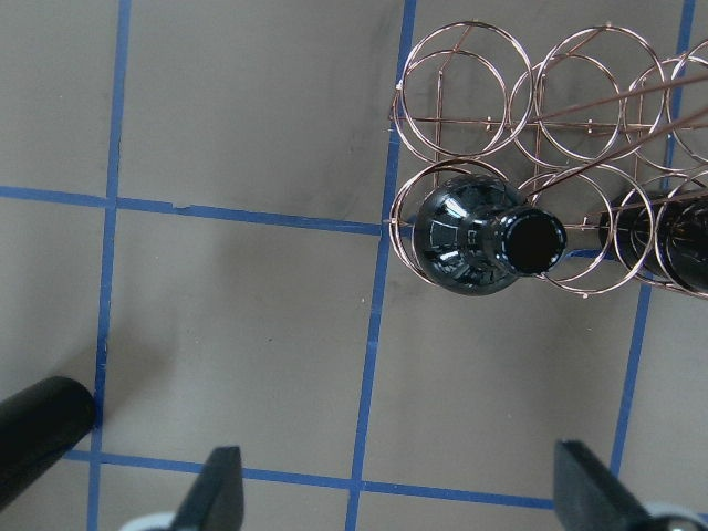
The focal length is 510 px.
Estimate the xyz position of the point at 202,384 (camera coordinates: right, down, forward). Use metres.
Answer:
(-0.145, 0.112, 0.469)

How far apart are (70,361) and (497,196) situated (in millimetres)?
409

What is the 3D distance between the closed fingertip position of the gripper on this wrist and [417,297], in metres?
0.304

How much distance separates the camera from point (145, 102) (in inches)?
17.46

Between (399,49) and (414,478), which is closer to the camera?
(399,49)

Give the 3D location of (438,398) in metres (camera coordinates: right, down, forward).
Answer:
(0.072, 0.125, 0.469)

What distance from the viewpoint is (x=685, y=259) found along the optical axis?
1.057ft

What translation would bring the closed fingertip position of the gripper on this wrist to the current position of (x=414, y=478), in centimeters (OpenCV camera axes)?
(3.9, 14.2, 31.8)

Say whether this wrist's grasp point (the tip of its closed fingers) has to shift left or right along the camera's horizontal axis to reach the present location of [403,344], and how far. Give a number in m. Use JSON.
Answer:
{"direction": "right", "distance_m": 0.028}

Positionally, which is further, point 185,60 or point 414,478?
point 414,478

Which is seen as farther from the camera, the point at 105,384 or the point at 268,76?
the point at 105,384

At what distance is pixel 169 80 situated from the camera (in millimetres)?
441

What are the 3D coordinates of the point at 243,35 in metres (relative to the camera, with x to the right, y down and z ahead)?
(-0.100, -0.194, 0.437)

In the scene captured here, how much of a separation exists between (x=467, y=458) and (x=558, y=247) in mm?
334

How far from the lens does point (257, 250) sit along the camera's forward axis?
45.6 cm

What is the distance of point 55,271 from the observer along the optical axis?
18.08 inches

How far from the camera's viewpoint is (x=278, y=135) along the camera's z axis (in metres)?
0.446

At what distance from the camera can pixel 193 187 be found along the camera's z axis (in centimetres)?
45.1

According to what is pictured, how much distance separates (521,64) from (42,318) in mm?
483

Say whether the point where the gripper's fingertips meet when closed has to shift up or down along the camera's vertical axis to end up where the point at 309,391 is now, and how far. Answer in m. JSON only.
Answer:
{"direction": "down", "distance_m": 0.058}

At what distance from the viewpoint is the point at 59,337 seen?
46.6 cm

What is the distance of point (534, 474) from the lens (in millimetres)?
476

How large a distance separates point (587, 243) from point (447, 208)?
225 millimetres

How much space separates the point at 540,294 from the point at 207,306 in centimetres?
30.0

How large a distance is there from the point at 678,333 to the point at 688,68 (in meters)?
0.234
